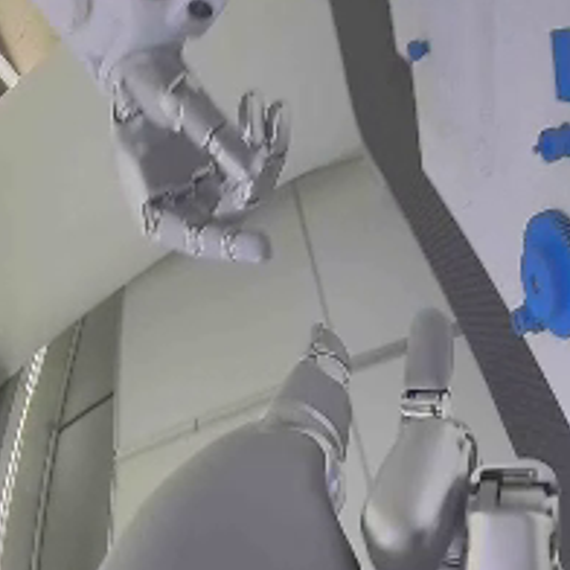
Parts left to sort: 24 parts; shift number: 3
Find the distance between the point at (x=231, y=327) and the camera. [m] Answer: 1.39 m
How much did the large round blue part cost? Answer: Can't tell from the photo
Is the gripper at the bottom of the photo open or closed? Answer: Open
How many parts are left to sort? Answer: There are 24 parts left to sort.
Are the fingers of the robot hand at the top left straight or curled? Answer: Partly curled
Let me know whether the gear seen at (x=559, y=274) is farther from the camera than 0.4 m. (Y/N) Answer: N
